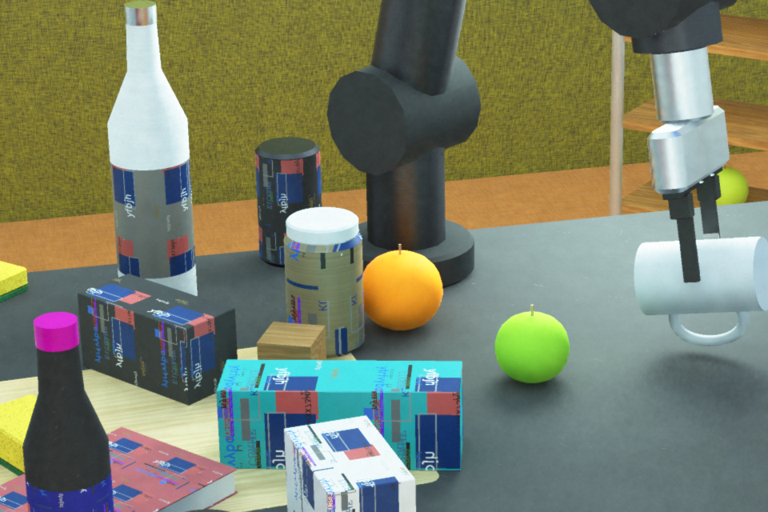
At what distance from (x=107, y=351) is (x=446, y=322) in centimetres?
33.0

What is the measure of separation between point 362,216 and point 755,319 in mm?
2431

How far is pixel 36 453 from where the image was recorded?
1483 mm

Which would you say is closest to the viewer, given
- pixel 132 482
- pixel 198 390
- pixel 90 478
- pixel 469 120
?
pixel 90 478

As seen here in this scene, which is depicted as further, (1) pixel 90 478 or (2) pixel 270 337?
(2) pixel 270 337

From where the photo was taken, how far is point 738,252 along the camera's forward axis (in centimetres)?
190.0

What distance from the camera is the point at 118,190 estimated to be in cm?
205.0

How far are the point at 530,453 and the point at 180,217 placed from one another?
0.465 metres

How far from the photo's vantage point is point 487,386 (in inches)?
75.31

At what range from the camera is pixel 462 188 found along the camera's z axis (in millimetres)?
4589

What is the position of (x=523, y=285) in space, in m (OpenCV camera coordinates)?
(0.139, 0.029, 2.140)

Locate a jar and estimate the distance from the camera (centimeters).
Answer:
(326, 275), 194.4 centimeters

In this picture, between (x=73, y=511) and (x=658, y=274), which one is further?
(x=658, y=274)

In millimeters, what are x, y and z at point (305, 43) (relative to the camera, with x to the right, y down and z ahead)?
(-163, -441, 4459)

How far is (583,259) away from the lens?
220.2 cm

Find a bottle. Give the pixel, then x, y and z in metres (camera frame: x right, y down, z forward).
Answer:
(150, 165), at (-0.220, -0.086, 2.028)

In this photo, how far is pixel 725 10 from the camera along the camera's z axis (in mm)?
4641

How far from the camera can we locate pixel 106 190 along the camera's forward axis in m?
4.474

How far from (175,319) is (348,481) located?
372 mm
